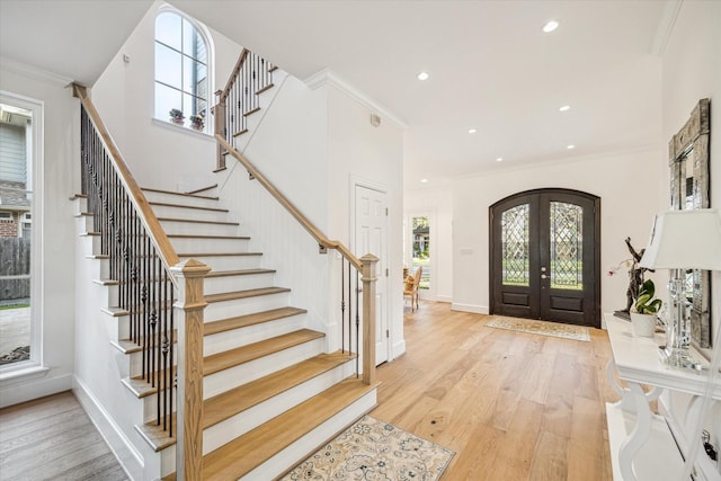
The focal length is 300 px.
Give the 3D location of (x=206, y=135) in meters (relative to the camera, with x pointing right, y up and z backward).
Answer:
(-2.64, 1.80, -5.22)

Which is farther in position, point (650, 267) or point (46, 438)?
point (46, 438)

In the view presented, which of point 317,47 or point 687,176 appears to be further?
point 317,47

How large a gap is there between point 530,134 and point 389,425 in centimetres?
424

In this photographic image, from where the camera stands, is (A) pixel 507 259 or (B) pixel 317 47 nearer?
(B) pixel 317 47

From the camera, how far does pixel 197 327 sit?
59.4 inches

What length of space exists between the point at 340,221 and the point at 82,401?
9.00 feet

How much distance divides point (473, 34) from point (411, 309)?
5307 millimetres

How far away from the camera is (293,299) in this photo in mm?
3154

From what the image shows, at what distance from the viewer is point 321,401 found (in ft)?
7.69

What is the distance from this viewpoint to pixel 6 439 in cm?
216

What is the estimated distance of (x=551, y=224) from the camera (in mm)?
5613

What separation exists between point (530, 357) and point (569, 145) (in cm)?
338

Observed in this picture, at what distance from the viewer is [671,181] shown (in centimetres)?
225

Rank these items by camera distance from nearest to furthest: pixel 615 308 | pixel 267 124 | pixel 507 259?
pixel 267 124
pixel 615 308
pixel 507 259

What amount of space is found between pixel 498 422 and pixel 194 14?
384 cm

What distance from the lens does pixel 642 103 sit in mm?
3471

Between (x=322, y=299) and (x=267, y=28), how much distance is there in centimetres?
228

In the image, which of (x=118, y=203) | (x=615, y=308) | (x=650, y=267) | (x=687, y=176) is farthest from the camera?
(x=615, y=308)

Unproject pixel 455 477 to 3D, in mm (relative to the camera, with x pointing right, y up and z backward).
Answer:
(580, -1442, -1855)

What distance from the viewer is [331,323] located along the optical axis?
2.88 m

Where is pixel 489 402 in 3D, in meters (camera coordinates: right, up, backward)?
(1.16, -1.45, -2.73)

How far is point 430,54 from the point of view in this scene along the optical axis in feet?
8.55
